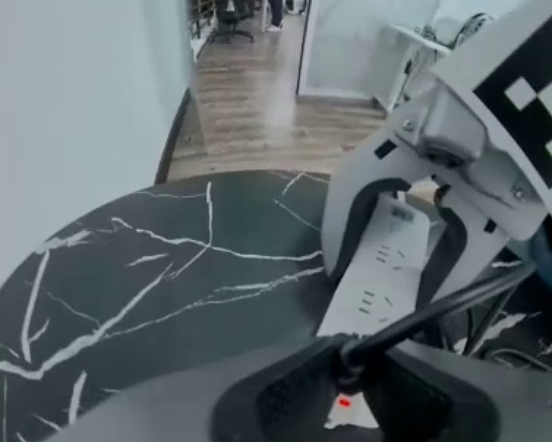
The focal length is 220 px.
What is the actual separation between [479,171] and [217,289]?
7.05 inches

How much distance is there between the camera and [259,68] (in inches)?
87.66

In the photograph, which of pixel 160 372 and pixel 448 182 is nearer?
pixel 448 182

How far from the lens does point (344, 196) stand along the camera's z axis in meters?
0.126

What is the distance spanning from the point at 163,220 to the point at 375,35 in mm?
2115

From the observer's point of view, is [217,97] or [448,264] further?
[217,97]

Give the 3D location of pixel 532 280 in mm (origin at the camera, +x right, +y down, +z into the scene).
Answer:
(305, 72, 146)

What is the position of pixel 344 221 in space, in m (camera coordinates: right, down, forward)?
(0.042, 0.000, 0.130)

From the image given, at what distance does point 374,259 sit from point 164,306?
0.156m

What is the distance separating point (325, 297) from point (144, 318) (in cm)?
13.5

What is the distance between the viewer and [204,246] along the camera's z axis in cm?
18.6

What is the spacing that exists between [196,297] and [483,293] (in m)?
0.178

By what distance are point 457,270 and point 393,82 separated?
2303 millimetres

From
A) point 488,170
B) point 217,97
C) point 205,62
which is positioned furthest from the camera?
point 205,62

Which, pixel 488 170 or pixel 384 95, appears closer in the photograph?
pixel 488 170

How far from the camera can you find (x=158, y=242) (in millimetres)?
188

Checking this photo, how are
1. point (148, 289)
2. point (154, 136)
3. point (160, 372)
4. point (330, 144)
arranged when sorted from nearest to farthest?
point (160, 372) → point (148, 289) → point (154, 136) → point (330, 144)

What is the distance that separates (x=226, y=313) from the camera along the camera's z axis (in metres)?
0.153

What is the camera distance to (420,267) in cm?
13.9

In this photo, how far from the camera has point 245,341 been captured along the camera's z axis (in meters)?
0.141

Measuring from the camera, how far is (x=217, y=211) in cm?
20.7

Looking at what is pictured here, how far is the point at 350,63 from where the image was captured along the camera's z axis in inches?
63.22

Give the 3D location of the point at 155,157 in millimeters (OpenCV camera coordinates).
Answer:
(-636, -328, 1139)
